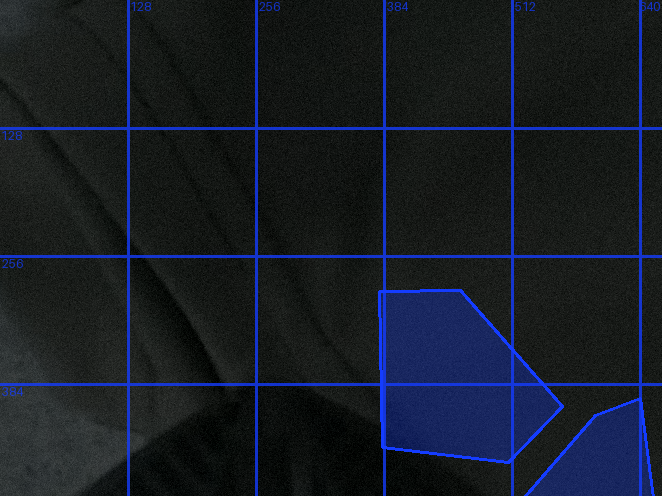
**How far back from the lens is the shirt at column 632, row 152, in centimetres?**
14.2 centimetres

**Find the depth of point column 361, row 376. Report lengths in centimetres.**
15.4 centimetres

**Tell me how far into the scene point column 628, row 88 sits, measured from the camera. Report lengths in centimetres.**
14.1 centimetres

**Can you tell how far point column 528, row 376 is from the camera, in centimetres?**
15.4 centimetres

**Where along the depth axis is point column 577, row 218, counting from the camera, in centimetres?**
14.5 centimetres

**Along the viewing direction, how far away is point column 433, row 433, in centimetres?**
15.6 centimetres

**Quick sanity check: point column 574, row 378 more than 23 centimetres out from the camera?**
No

